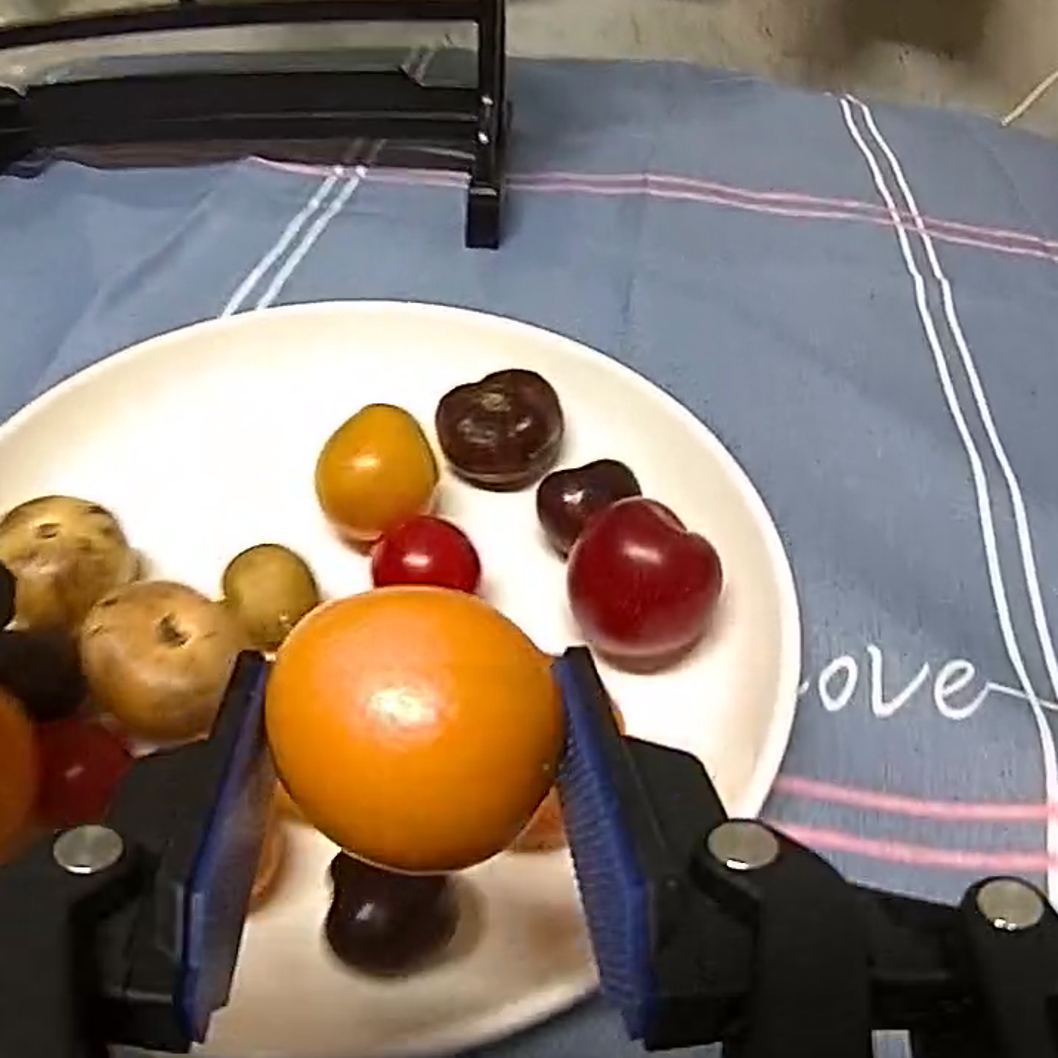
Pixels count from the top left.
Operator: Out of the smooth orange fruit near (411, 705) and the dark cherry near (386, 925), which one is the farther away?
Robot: It's the dark cherry.
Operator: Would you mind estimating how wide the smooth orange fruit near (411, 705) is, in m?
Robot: I'd say 0.034 m.
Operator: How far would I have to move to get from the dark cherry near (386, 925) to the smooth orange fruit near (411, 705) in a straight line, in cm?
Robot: My estimate is 10.0 cm.
